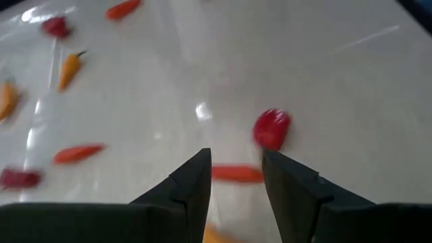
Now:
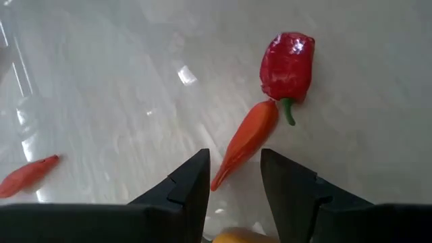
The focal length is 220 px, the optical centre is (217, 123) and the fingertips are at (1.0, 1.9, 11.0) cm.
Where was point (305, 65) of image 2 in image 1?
[281, 131]
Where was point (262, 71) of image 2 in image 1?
[255, 127]
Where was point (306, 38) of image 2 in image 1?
[286, 115]
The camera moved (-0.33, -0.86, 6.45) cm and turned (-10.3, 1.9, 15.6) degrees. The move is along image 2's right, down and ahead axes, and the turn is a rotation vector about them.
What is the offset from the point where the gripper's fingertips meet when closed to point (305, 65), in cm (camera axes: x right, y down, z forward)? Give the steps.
Match in image 1: (281, 131)
Lens distortion: small
Without the rotation = (281, 131) rotated by (10.3, -1.9, -15.6) degrees = (269, 75)
Shift in x = 269 - 305 = -36 px
Pixels from centre = 269 - 217 = 52 px
Depth = (focal length · move right - pixels from centre · move ahead) / shift = (220 · (-0.33) - 52 · 6.45) / (-36) = (-72.6 - 335.4) / (-36) = -408 / (-36) = 11.3 cm
Right of the camera = (x - centre x) · depth / focal length = (305 - 217) · 11.3 / 220 = 4.5 cm
Down from the camera = (y - centre y) · depth / focal length = (65 - 123) · 11.3 / 220 = -3.0 cm
Offset = (right, down, depth) - fingertips = (4.5, -3.0, 11.3) - (1.0, 1.9, 11.0) = (3.5, -4.9, 0.3) cm
Would closing now pinch that exact spot? no
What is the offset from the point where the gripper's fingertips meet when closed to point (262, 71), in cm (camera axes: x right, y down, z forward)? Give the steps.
Match in image 1: (255, 127)
Lens distortion: small, but the point shifts too little to triangulate reliably
Estimated depth ≈ 11.3 cm
Right of the camera = (x - centre x) · depth / focal length = (262 - 217) · 11.3 / 220 = 2.3 cm
Down from the camera = (y - centre y) · depth / focal length = (71 - 123) · 11.3 / 220 = -2.7 cm
Offset = (right, down, depth) - fingertips = (2.3, -2.7, 11.3) - (1.0, 1.9, 11.0) = (1.3, -4.6, 0.3) cm
Would closing now pinch that exact spot? no
